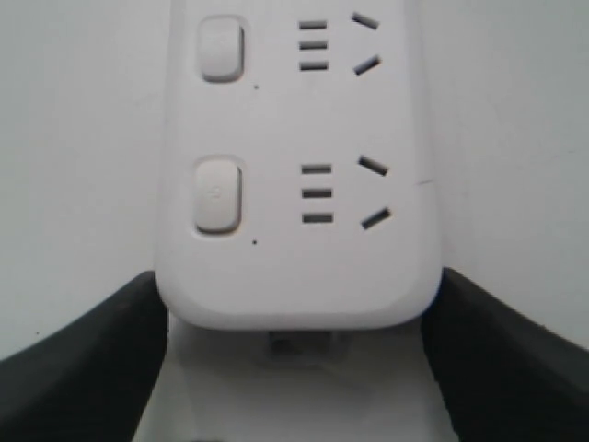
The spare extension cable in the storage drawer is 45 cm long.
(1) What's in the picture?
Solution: A white power strip with rocker switches and slotted outlets lies on a pale surface, with dark gripper fingers at the lower left and right.
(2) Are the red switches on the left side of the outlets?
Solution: The switches are left of the outlets, but they're white, not red.
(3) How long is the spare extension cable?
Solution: 45 cm
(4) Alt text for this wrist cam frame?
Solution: A white power strip with switches and sockets sits between two dark gripper fingers.
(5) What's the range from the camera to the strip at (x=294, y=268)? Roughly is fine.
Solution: About 10 cm
